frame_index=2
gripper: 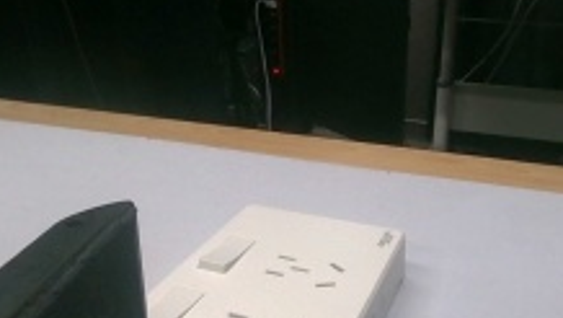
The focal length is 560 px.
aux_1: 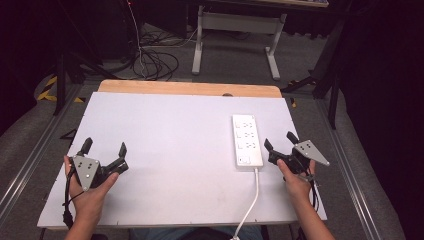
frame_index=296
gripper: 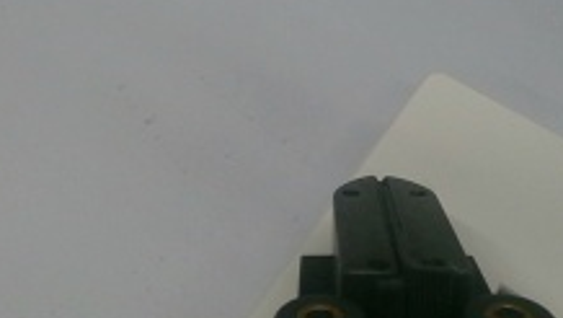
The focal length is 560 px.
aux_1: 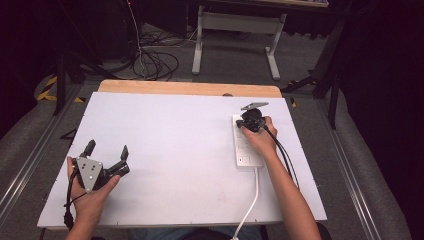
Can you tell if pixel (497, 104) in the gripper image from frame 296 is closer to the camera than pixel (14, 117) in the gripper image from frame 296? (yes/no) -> yes
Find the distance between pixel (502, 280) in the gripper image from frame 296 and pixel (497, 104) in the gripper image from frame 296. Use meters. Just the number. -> 0.046
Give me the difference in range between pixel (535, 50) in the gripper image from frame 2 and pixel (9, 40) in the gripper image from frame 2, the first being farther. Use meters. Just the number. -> 0.375
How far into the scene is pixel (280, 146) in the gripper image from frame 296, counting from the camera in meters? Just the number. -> 0.157
